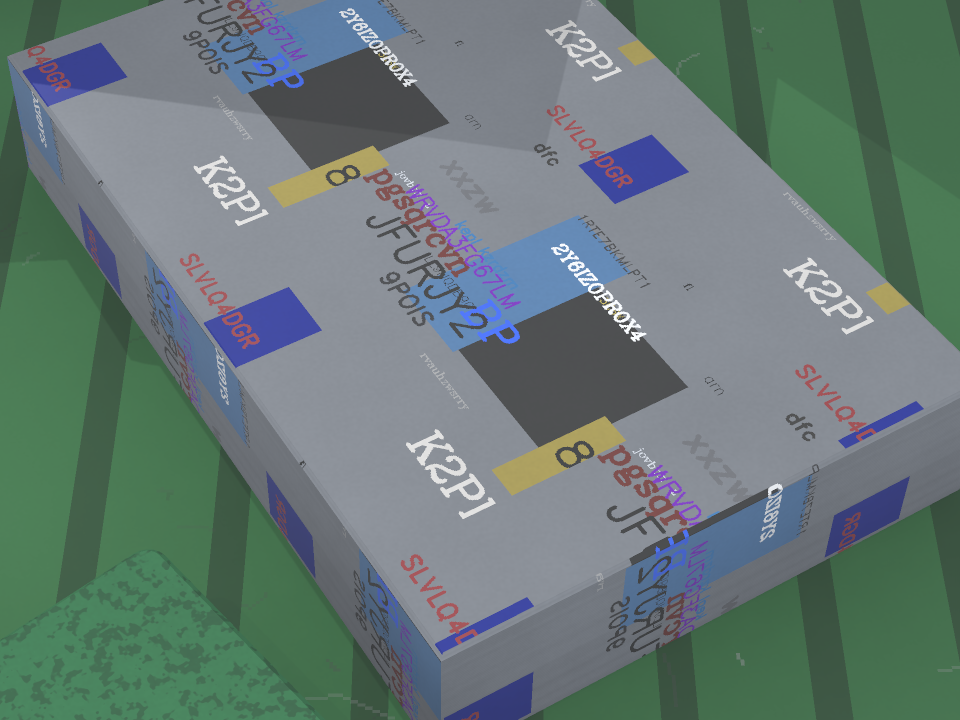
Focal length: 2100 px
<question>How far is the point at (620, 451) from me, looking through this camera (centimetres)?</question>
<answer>It's roughly 34.3 cm from the lens.</answer>
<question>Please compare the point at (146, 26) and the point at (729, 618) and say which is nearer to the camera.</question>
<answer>The point at (729, 618), by the look of it.</answer>
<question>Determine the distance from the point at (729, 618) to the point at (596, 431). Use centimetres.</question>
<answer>Roughly 4.2 cm in a straight line.</answer>
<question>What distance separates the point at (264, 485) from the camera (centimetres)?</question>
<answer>Approximately 36.6 cm.</answer>
